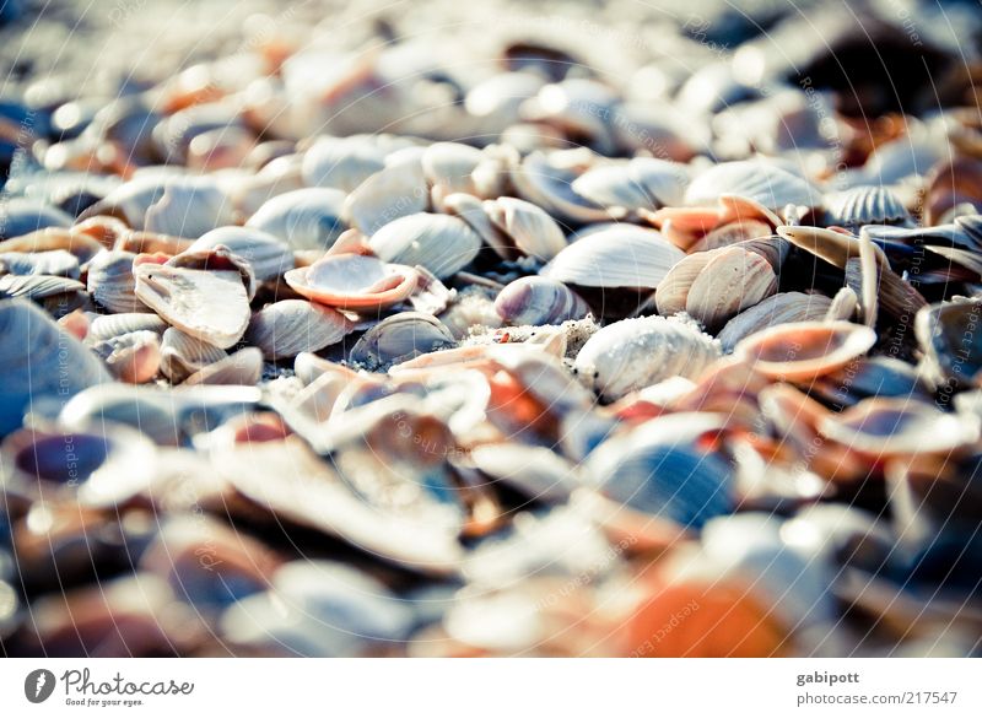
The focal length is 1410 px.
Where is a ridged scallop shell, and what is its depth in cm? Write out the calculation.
Position in the image: (643, 354)
Edge pixels: (575, 366), (718, 343)
Apparent size = sqrt((718 - 575)^2 + (366 - 343)^2) = 145 px
Physical size: about 2.4 cm
Distance from the camera = focal length * physical size / apparent size = 1410 * 2.4 / 145 = 23.3 cm
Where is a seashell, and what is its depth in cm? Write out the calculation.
Position in the image: (320, 614)
Edge pixels: (222, 616), (414, 614)
Apparent size = sqrt((414 - 222)^2 + (616 - 614)^2) = 192 px
Physical size: about 2.8 cm
Distance from the camera = focal length * physical size / apparent size = 1410 * 2.8 / 192 = 20.6 cm
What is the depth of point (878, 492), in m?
0.215
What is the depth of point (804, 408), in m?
0.225
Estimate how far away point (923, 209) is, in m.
0.283
